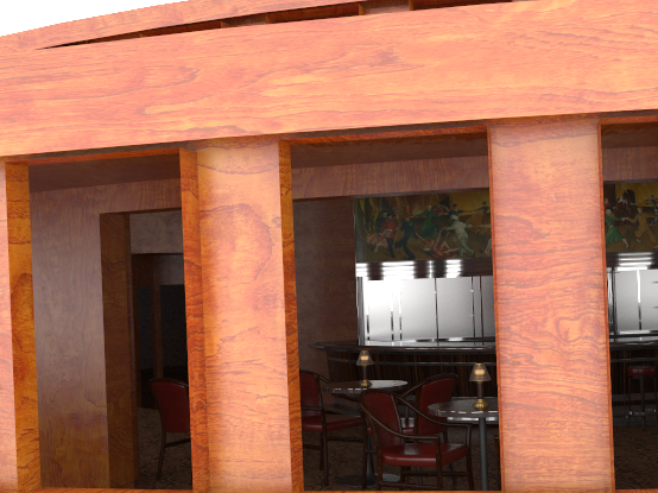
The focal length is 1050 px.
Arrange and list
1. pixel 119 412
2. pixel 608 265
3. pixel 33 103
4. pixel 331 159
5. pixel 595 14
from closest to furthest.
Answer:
pixel 595 14 < pixel 33 103 < pixel 331 159 < pixel 119 412 < pixel 608 265

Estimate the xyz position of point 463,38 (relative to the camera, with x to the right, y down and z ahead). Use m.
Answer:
(0.51, -0.79, 4.01)

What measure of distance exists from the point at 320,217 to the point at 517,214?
1180 centimetres

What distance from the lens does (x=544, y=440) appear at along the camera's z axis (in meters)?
4.11

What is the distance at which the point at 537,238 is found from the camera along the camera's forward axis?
4.14 m

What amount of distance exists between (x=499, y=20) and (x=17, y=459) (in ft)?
8.99

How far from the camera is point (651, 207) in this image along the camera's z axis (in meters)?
15.8

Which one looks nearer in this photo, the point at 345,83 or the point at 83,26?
the point at 345,83

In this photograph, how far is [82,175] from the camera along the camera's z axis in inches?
275

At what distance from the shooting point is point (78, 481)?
775cm

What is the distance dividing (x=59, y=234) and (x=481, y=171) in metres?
3.20

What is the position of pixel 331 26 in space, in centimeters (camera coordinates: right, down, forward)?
(1, -85, 414)

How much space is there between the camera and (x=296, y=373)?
433 centimetres

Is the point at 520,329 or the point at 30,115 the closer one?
the point at 520,329

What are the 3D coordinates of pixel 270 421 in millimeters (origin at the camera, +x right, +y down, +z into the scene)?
(-244, 729, 4398)

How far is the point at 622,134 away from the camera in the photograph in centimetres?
588

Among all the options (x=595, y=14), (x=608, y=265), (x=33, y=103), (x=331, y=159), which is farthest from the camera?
(x=608, y=265)

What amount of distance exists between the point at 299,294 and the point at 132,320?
7492 millimetres

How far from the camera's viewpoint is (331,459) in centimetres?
889

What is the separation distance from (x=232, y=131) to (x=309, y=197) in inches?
109

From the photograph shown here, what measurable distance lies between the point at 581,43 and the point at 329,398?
40.4 ft

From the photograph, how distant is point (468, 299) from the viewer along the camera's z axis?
16.2 m
